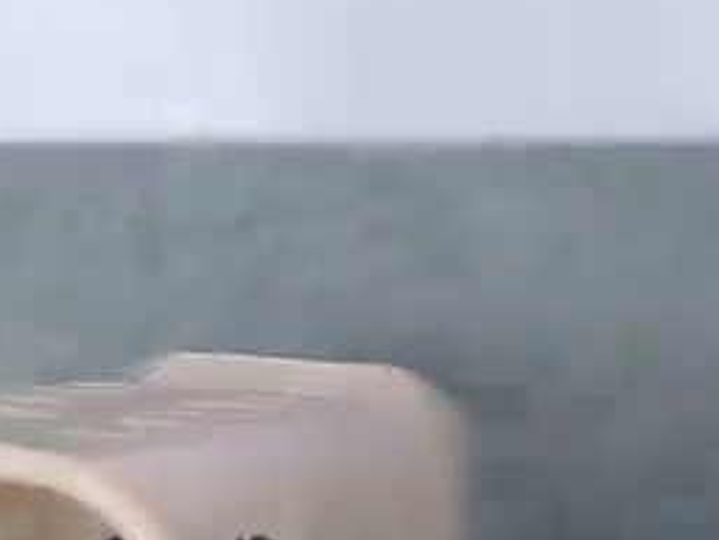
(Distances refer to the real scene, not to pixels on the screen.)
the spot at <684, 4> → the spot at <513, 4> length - 5.3 cm
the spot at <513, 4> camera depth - 41.7 cm
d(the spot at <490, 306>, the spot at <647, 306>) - 5.1 cm
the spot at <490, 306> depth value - 42.1 cm
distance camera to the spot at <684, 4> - 41.5 cm
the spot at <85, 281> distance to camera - 42.2 cm
